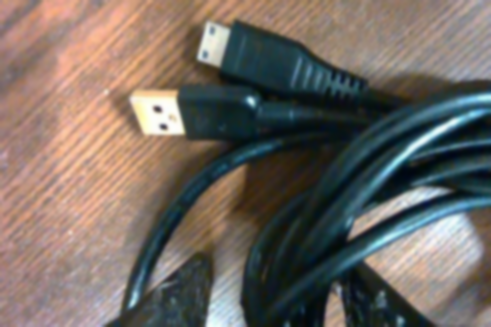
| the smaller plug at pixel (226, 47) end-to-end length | 50 millimetres |
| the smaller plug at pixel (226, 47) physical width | 15 millimetres |
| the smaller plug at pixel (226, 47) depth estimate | 86 millimetres |
